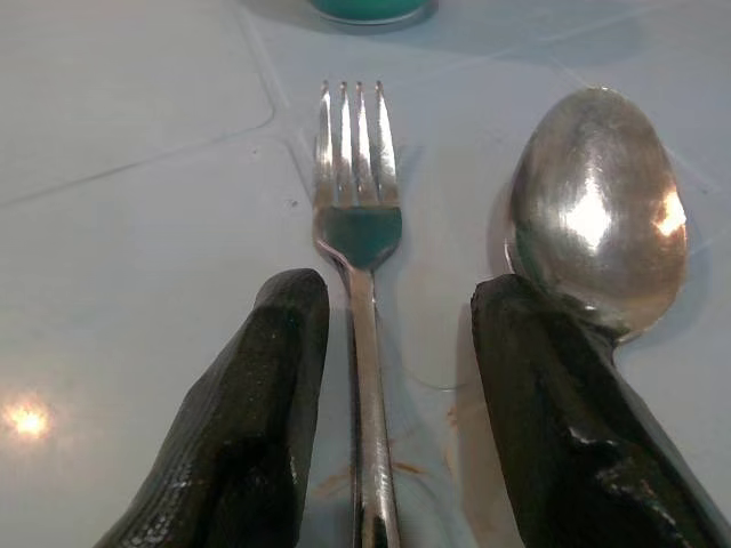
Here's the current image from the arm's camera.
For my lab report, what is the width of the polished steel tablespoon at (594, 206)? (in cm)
4.5
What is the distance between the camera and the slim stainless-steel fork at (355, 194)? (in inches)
5.0
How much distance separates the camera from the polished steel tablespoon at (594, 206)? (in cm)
10.3
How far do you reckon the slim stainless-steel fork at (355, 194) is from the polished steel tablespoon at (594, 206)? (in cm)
5.9
